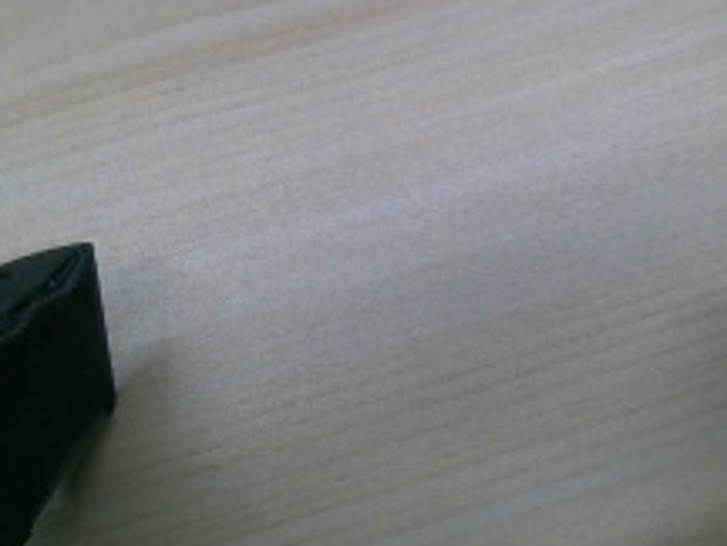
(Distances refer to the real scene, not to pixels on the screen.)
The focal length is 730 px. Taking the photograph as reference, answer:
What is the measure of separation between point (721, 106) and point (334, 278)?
69mm

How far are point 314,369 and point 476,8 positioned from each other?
6.9 centimetres

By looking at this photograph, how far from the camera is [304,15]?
126mm

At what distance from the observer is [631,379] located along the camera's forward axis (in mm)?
99

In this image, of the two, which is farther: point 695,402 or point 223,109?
point 223,109

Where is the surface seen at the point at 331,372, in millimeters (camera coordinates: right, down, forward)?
(-4, 13, 101)

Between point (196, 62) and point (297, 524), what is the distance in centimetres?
7.6

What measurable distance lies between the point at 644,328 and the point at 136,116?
0.280 feet

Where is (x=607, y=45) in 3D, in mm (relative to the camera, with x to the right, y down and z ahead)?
(42, -39, 121)

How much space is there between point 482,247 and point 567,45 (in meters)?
0.041

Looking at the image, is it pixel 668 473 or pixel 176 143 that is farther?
pixel 176 143

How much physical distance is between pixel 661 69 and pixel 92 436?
0.104m

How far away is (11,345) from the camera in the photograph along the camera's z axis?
0.230 ft

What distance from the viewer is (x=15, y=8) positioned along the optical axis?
13.0cm

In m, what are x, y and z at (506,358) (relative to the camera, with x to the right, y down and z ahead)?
(0.020, 0.012, 0.101)

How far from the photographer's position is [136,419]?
0.100 m

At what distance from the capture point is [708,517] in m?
0.091

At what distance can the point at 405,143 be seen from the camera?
115mm

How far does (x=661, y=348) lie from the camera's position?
3.93 inches

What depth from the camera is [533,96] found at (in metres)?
0.117
